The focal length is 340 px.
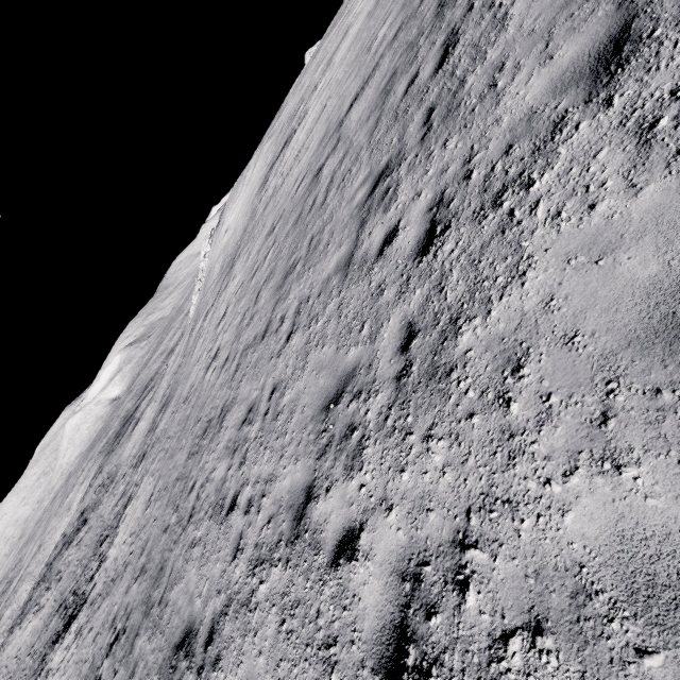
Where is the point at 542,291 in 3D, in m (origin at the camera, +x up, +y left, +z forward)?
(0.38, -1.61, 2.71)

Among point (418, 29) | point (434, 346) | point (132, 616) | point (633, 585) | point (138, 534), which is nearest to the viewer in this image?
point (633, 585)

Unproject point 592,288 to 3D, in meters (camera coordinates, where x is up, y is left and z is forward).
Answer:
(0.36, -1.77, 2.38)

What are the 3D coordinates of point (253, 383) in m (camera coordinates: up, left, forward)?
(-1.10, 2.21, 8.68)

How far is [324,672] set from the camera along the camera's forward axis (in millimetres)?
3189

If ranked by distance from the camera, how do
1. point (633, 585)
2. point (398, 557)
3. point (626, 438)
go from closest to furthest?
point (633, 585)
point (626, 438)
point (398, 557)

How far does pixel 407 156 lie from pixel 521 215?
10.9 feet

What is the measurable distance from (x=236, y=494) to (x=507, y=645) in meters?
5.87

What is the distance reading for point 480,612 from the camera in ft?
7.33

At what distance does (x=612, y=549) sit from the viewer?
70.9 inches

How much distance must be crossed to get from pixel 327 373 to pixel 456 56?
5.64 m

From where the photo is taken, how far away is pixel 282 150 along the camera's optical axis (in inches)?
898

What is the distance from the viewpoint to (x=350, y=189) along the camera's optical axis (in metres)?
7.78

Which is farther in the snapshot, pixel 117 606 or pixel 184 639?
pixel 117 606

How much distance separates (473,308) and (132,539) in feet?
64.4

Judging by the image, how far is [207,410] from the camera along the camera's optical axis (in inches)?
486

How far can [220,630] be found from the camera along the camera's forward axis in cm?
530

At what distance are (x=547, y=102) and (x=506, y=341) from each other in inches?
102

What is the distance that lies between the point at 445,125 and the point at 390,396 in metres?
4.13

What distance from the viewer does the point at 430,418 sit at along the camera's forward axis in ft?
10.6

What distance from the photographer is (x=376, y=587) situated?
9.96 feet

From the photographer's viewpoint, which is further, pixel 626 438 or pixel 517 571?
pixel 517 571
